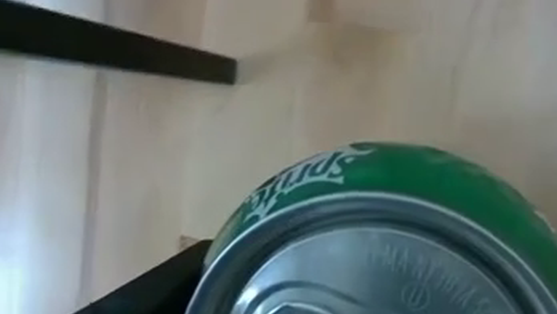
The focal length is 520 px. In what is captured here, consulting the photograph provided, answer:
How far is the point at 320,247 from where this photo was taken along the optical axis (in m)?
0.074

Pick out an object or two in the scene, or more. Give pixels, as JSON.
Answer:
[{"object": "soda can", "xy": [223, 242]}]

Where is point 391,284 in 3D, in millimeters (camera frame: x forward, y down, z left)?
(72, 18, -16)

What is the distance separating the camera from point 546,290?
6.7cm

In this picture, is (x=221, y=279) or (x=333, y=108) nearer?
(x=221, y=279)

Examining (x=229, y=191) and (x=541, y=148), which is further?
(x=229, y=191)

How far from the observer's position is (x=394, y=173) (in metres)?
0.076

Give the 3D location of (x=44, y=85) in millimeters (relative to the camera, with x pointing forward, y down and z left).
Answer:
(251, -32, 106)

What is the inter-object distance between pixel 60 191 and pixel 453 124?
17.9cm

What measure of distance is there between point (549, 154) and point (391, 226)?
133 millimetres

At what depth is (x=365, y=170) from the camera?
0.253ft

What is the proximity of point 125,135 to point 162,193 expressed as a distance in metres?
0.031

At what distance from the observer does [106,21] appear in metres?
0.238

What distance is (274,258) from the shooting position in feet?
0.250

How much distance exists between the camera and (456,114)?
187 millimetres

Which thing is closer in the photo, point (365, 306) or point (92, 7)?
point (365, 306)

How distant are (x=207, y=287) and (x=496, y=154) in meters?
0.140

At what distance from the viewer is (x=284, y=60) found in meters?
0.211
